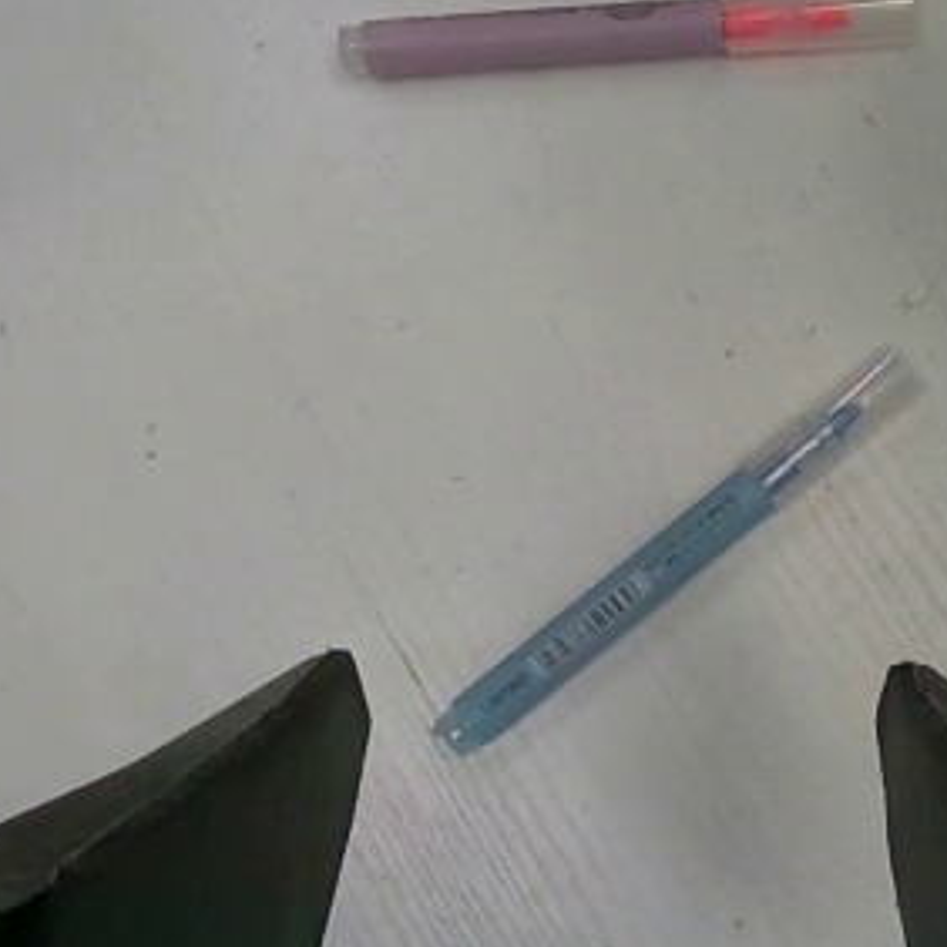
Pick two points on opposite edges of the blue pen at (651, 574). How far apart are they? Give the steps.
True span ~ 12.1 cm
Opposite edges: (443, 744), (905, 369)
Span in pixels = sqrt((905 - 443)**2 + (744 - 369)**2) = 595 px
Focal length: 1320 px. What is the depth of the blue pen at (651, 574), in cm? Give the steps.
Distance = focal length * true span / span in pixels = 1320 * 12.1 / 595 = 26.8 cm
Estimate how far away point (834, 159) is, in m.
0.274
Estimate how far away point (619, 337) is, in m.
0.275
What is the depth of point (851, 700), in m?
0.267
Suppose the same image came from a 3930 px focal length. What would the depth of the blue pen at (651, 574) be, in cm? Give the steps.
Distance = focal length * true span / span in pixels = 3930 * 12.1 / 595 = 79.9 cm
